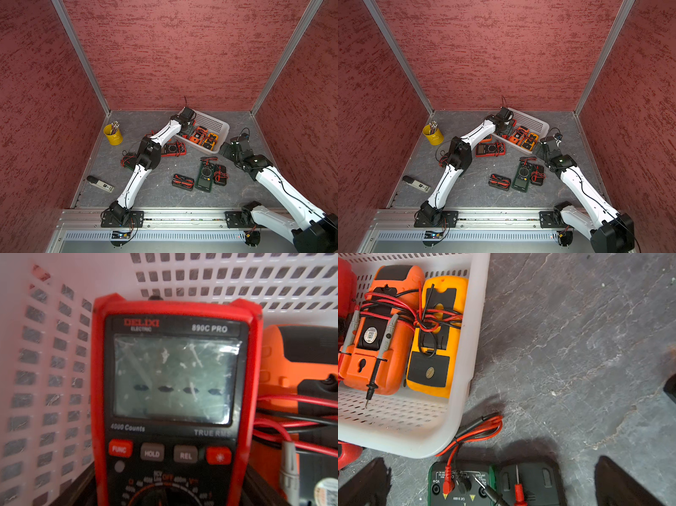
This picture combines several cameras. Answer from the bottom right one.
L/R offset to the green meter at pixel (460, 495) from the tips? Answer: 3.1 cm left.
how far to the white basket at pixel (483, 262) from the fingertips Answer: 15.1 cm.
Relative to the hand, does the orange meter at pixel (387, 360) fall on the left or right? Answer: Left.
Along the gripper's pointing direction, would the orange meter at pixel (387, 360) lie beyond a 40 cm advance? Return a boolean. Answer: False
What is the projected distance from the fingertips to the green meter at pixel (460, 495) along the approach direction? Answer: 8.0 cm.
